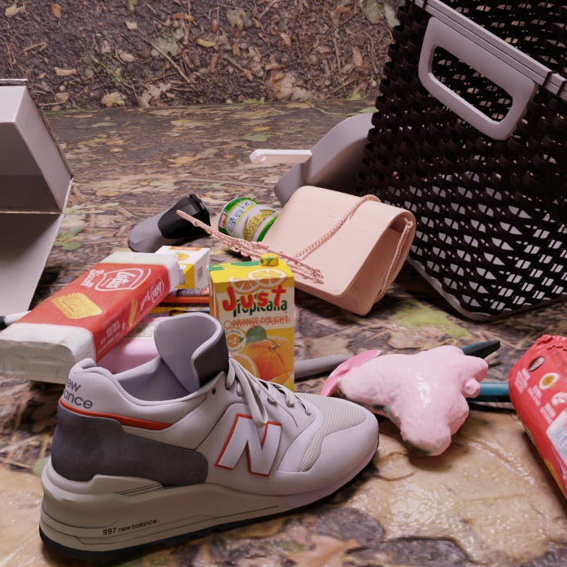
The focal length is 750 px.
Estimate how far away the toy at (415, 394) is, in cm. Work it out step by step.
Edges: (332, 372), (451, 443)
Actual size ≈ 10.0 cm
Size in the image = √((451 − 332)² + (443 − 372)²) = 139 px
Distance from the camera = focal length × actual size / size in the image = 750 × 10.0 / 139 = 54.0 cm
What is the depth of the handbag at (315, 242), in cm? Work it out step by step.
Edges: (177, 211), (379, 298)
Actual size ≈ 22.2 cm
Size in the image = √((379 − 177)² + (298 − 211)²) = 220 px
Distance from the camera = focal length × actual size / size in the image = 750 × 22.2 / 220 = 75.7 cm
